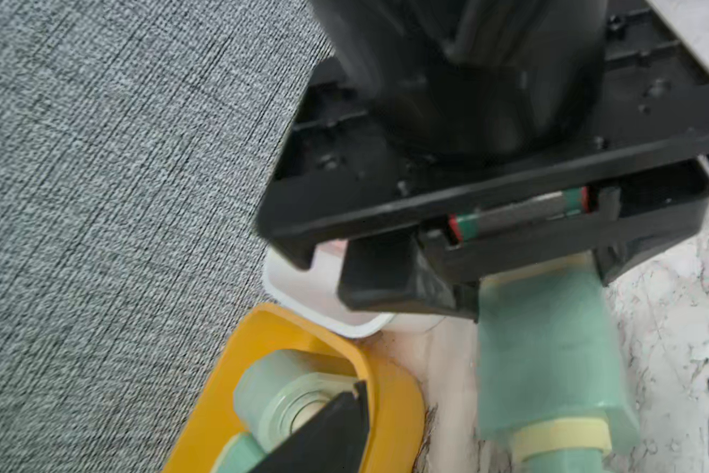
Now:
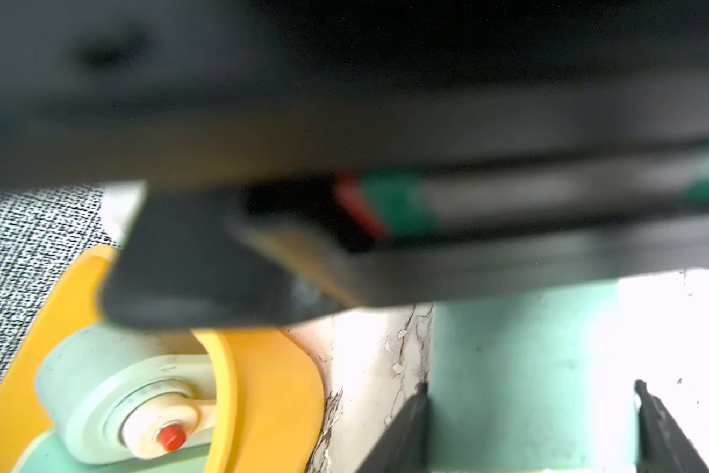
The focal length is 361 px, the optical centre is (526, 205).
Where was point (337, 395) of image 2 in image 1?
[433, 409]
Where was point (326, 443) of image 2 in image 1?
[426, 449]
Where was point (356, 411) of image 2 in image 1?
[448, 419]
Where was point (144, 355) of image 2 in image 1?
[304, 372]
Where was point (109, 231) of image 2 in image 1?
[265, 297]
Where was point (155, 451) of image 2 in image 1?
hidden
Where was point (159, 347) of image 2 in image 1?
[312, 367]
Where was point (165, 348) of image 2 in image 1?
[316, 368]
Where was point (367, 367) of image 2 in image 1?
[455, 384]
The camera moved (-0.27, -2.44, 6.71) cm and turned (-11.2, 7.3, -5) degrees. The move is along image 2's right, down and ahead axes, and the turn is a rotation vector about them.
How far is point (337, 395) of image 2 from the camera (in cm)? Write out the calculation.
Match in image 1: (433, 409)
Lens distortion: small, but non-square pixels can throw off triangulation
Estimated depth ≈ 21.6 cm
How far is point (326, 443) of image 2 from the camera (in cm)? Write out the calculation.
Match in image 1: (426, 449)
Lens distortion: small, but non-square pixels can throw off triangulation
Estimated depth ≈ 21.0 cm
